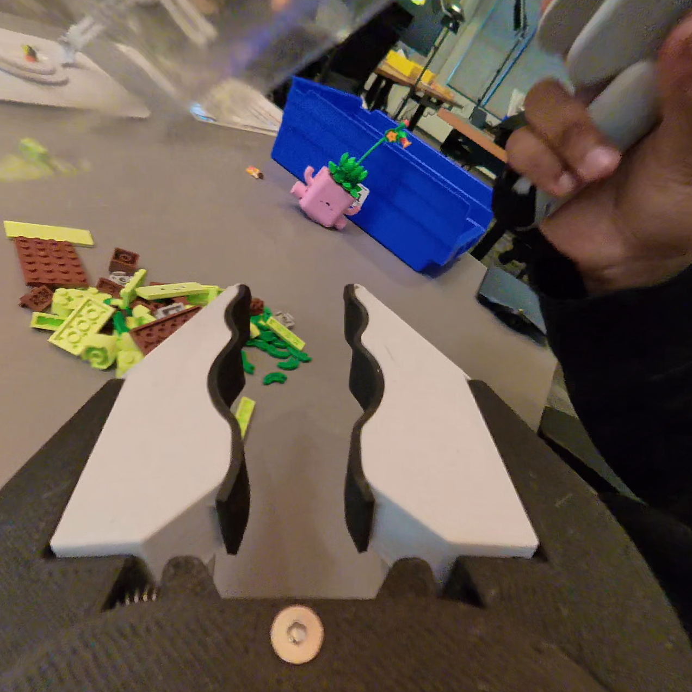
In this image, the depth of the spot at pixel (26,217) is roughly 26.5 cm.
Going straight from the spot at pixel (26,217) to the spot at pixel (612,256) covers 35.1 cm.
The z-distance from the camera to the spot at pixel (634,438) is 31.4 cm.
Between the spot at pixel (634,438) and the spot at pixel (357,301), the distance is 27.6 cm.
